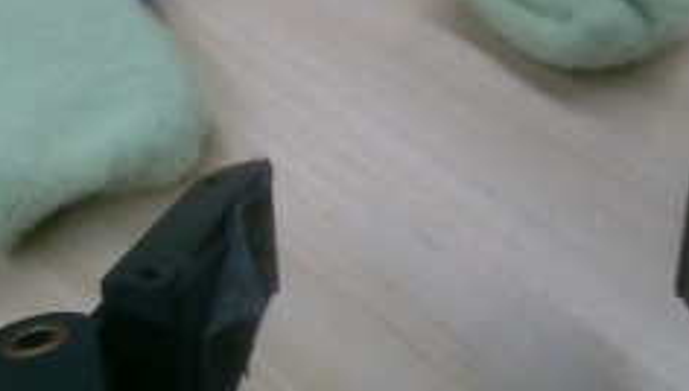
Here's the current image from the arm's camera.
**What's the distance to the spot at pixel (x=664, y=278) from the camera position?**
The depth is 131 millimetres.

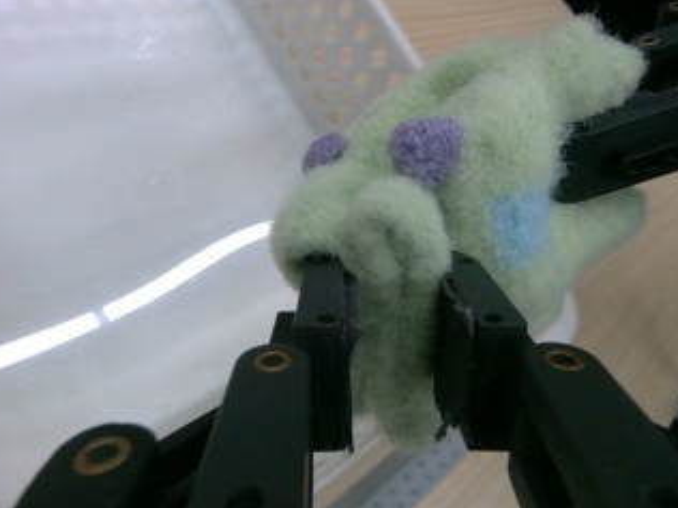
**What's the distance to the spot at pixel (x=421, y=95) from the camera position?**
The depth is 111 millimetres.

